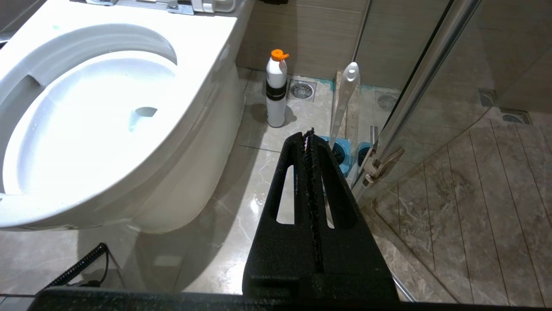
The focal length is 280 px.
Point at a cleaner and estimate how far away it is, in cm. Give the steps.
Position in the image: (276, 88)
Edge pixels: (265, 88), (287, 88)
Size in the image = 287 − 265 = 22 px
Real size ≈ 6.3 cm
Depth = focal length × real size / size in the image = 280 × 6.3 / 22 = 80.2 cm
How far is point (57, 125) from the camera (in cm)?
52.5
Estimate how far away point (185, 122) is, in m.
0.437
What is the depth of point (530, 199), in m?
0.786
